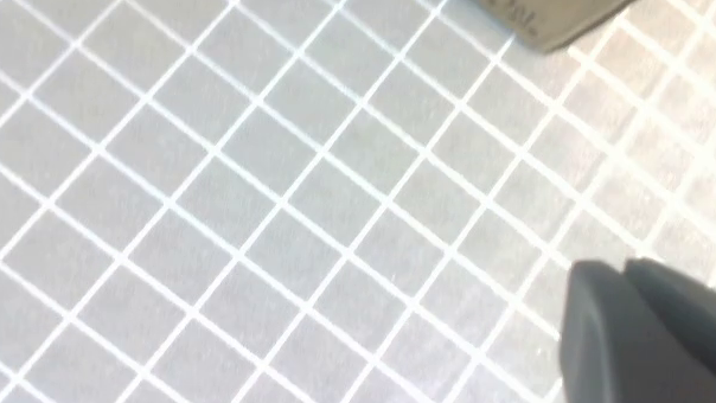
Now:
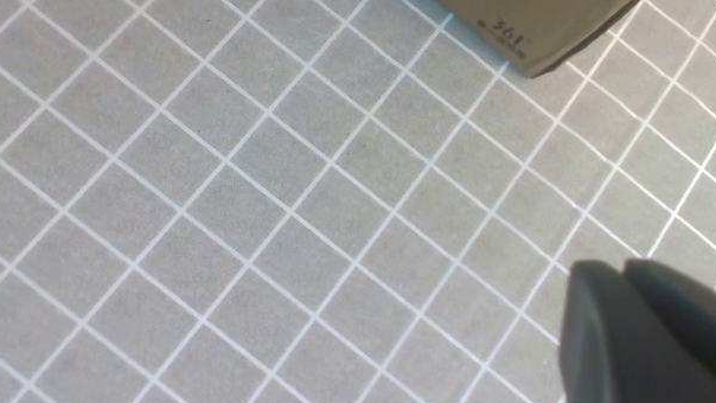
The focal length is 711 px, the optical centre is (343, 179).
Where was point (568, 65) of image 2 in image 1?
[570, 50]
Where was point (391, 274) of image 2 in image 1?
[384, 265]
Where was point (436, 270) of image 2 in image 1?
[430, 260]
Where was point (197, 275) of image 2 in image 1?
[186, 268]
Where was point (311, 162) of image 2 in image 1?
[302, 152]
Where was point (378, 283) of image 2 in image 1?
[371, 275]
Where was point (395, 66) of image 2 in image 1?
[388, 53]
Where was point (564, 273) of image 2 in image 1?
[561, 264]
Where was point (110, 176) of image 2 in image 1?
[95, 168]
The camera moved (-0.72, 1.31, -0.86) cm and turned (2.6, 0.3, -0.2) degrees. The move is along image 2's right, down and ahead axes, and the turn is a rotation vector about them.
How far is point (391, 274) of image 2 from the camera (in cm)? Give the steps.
Same point in image 1: (384, 265)
Lens distortion: small
Without the rotation = (384, 265) rotated by (-2.6, -0.3, 0.2) degrees = (380, 298)
Disparity in y = 298 − 274 = 24 px
Pixels from centre = 298 − 179 = 119 px
Depth = (focal length × move down − pixels from centre × move ahead) ÷ disparity = (711 × 1.31 − 119 × (-0.86)) ÷ 24 = (931.41 − (-102.34)) ÷ 24 = 1033.75 ÷ 24 = 43.1 cm
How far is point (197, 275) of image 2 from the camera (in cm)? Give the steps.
Same point in image 1: (186, 268)
Lens distortion: small
Without the rotation = (186, 268) rotated by (-2.6, -0.3, 0.2) degrees = (181, 301)
Disparity in y = 301 − 275 = 26 px
Pixels from centre = 301 − 179 = 122 px
Depth = (focal length × move down − pixels from centre × move ahead) ÷ disparity = (711 × 1.31 − 122 × (-0.86)) ÷ 26 = (931.41 − (-104.92)) ÷ 26 = 1036.33 ÷ 26 = 39.9 cm
